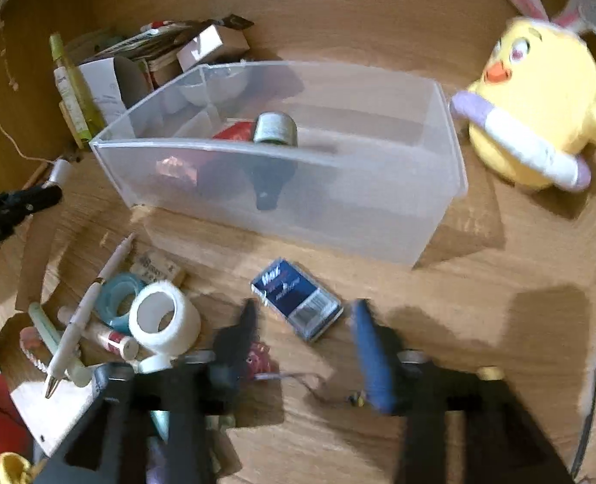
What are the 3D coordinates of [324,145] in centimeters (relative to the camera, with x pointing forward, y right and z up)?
(25.0, 2.6, 9.6)

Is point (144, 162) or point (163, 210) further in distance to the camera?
point (163, 210)

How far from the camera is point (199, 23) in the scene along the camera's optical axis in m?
0.239

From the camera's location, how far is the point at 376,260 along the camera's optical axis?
16.5 cm

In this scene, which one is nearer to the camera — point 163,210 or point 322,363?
point 322,363

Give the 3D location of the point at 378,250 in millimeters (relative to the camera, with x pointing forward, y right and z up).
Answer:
(156, 49, -5)

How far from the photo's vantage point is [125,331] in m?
0.133

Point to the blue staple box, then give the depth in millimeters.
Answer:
(298, 297), 146 millimeters

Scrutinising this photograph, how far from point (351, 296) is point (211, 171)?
0.362ft

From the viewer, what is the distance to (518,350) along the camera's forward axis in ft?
0.376

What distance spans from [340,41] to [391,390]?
364 mm

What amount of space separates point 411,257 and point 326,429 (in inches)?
4.31

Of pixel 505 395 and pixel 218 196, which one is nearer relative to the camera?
pixel 505 395

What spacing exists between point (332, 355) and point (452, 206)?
0.153 metres

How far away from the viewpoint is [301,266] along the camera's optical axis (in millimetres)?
168

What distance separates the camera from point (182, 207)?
19.5 cm

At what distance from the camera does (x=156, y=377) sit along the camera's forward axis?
0.221 feet

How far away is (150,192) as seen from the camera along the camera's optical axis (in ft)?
0.630
